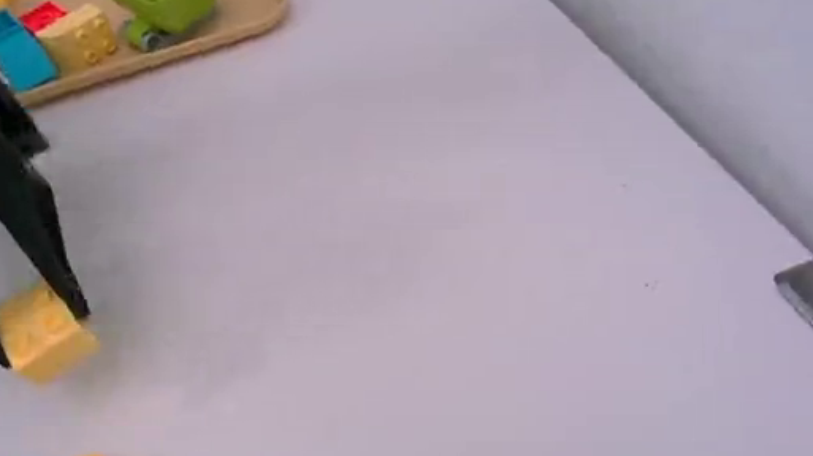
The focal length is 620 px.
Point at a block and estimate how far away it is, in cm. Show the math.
Position in the image: (43, 336)
Opposite edges: (21, 295), (65, 372)
Apparent span = √((65 − 21)² + (372 − 295)²) = 89 px
Actual span ≈ 4.0 cm
Distance from the camera = focal length × actual span ÷ apparent span = 620 × 4.0 ÷ 89 = 27.9 cm
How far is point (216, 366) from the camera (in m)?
0.326
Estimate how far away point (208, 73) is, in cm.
45.6
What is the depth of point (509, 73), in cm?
42.3
